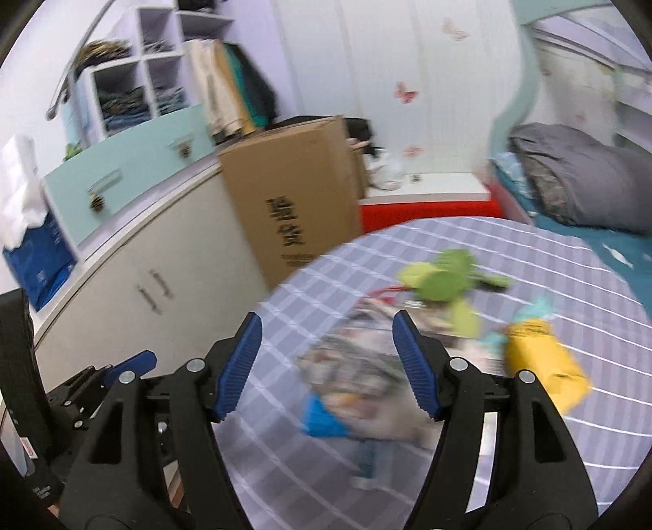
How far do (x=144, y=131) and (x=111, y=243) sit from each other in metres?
0.412

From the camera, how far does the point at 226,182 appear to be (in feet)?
3.039

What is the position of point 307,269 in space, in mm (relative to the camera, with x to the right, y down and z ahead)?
(-27, 27, 352)

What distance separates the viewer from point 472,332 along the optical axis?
20.4 centimetres

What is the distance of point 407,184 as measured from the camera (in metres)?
1.284

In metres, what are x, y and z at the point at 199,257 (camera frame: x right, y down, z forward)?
(-0.466, 0.028, 0.834)

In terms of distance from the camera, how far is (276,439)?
0.164 m

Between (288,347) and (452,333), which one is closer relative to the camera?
(452,333)

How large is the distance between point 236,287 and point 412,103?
4.309 feet

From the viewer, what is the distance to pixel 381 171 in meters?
1.233

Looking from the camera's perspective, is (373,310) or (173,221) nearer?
(373,310)

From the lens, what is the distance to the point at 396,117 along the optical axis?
1.246 metres

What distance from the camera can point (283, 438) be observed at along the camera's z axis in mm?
165

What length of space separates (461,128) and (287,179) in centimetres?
105.8

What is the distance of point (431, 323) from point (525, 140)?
1302mm

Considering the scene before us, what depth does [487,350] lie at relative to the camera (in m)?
0.188

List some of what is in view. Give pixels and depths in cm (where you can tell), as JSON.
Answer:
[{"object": "yellow packet", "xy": [542, 358]}, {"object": "printed wrapper", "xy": [350, 358], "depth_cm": 19.2}]
